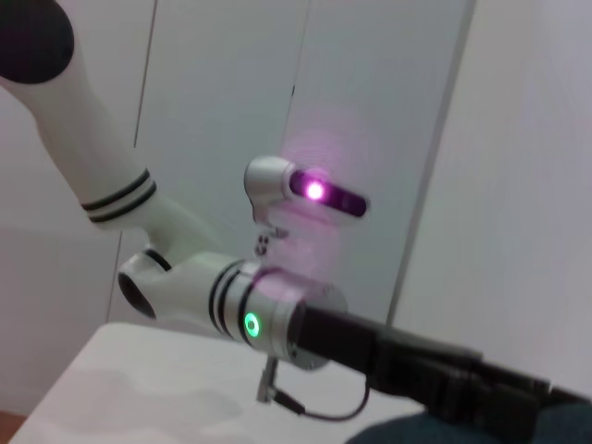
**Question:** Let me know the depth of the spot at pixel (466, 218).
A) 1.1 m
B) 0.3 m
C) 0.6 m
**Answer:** A)

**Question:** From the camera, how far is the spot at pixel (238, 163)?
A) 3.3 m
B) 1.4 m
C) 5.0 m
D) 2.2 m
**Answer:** B)

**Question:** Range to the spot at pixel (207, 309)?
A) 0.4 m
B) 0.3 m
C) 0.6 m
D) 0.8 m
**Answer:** A)

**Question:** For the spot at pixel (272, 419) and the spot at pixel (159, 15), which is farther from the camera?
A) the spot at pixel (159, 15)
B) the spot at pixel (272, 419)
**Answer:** A)

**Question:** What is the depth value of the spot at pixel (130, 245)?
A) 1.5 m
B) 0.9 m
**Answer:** A)

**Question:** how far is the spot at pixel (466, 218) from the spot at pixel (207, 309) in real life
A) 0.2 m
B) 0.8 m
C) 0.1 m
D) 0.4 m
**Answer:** B)

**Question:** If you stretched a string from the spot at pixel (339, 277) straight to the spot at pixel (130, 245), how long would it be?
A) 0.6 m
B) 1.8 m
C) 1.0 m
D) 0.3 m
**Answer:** A)

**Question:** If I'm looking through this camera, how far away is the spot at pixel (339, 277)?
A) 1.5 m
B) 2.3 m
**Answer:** A)

